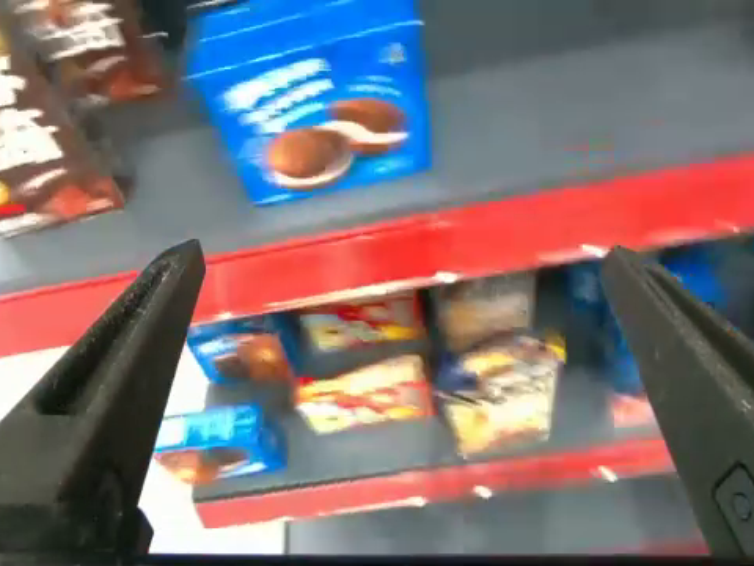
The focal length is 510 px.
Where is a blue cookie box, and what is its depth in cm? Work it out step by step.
Location: (336, 47)
Edges: (207, 106), (423, 88)
Span in pixels = √((423 - 207)² + (106 - 88)²) = 217 px
Real span ≈ 11.0 cm
Depth = focal length · real span / span in pixels = 510 · 11.0 / 217 = 25.9 cm
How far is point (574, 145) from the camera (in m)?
0.300
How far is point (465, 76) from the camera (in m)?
0.368
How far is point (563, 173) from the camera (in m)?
0.288
